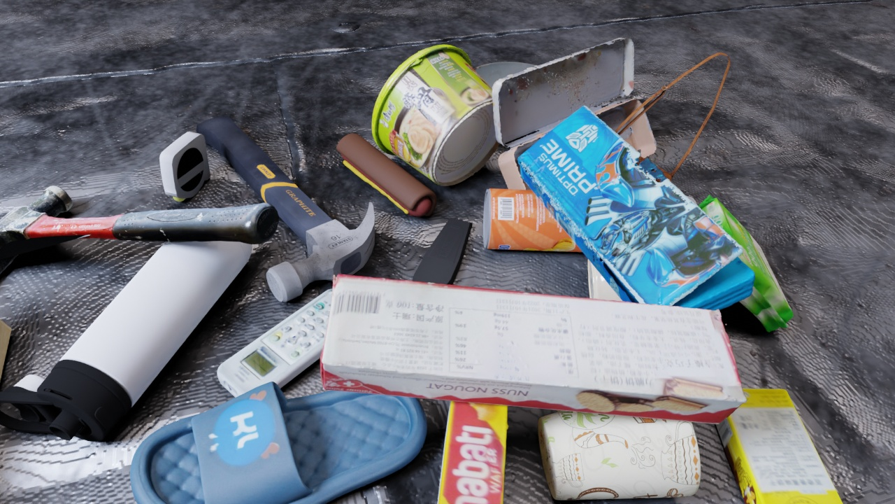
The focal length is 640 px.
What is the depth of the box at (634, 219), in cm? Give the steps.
Opposite edges: (545, 134), (721, 309)
True size ≈ 21.7 cm
Size in the image = √((721 - 545)² + (309 - 134)²) = 248 px
Depth = focal length · true size / size in the image = 640 · 21.7 / 248 = 56.0 cm
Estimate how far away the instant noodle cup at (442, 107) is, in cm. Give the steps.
Opposite edges: (438, 44), (438, 185)
True size ≈ 16.0 cm
Size in the image = 185 - 44 = 141 px
Depth = focal length · true size / size in the image = 640 · 16.0 / 141 = 72.6 cm
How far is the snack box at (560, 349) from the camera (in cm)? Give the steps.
Opposite edges: (327, 333), (738, 370)
True size ≈ 28.1 cm
Size in the image = √((738 - 327)² + (370 - 333)²) = 413 px
Depth = focal length · true size / size in the image = 640 · 28.1 / 413 = 43.5 cm
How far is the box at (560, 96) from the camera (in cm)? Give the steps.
Opposite edges: (498, 158), (648, 119)
True size ≈ 17.8 cm
Size in the image = √((648 - 498)² + (158 - 119)²) = 155 px
Depth = focal length · true size / size in the image = 640 · 17.8 / 155 = 73.5 cm
